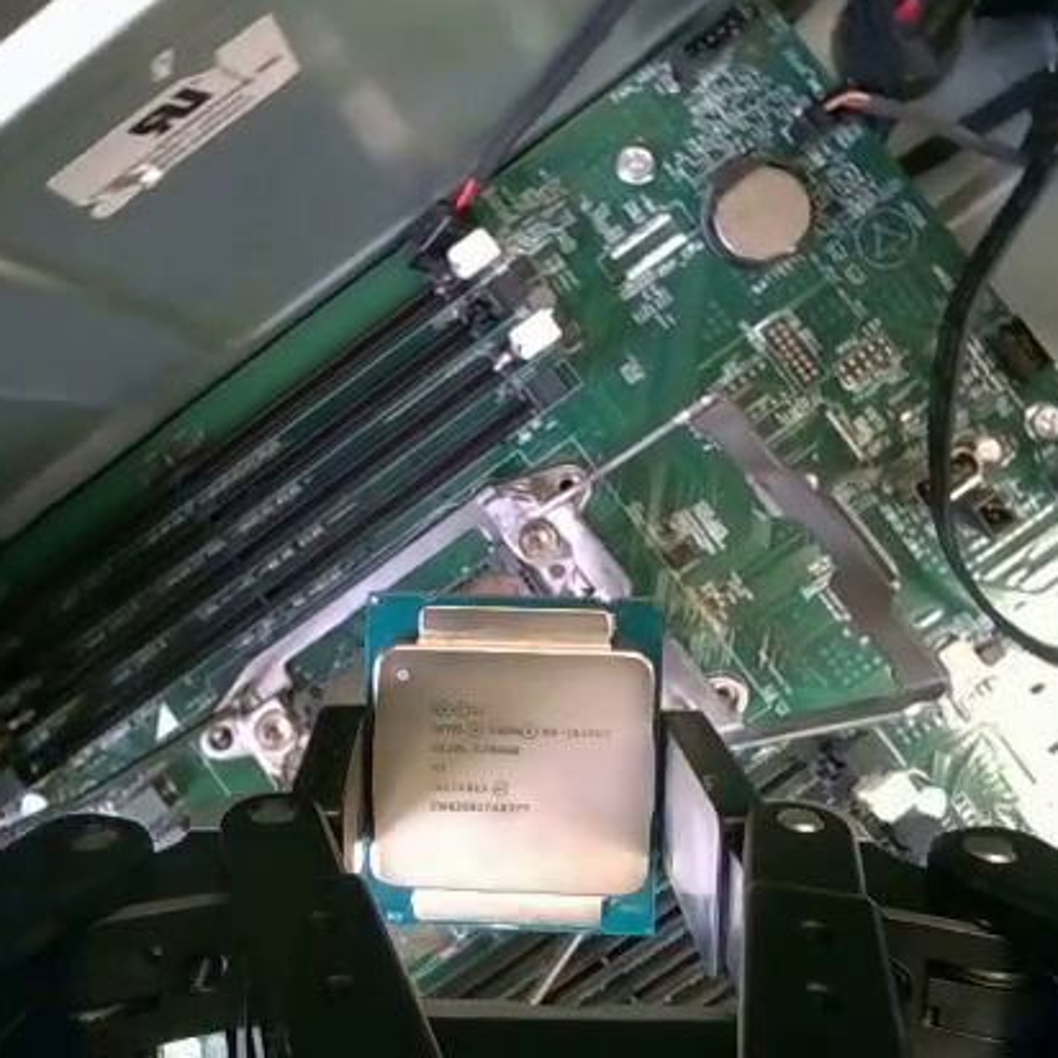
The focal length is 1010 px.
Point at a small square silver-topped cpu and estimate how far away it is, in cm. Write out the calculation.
Location: (514, 756)
Edges: (373, 770), (653, 770)
Size in the image = 653 - 373 = 280 px
True size: about 3.8 cm
Depth = focal length * true size / size in the image = 1010 * 3.8 / 280 = 13.7 cm
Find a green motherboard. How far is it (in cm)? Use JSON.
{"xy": [193, 584], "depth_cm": 22.2}
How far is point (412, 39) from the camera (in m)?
0.14
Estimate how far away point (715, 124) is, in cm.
21.8
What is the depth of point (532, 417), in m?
0.22
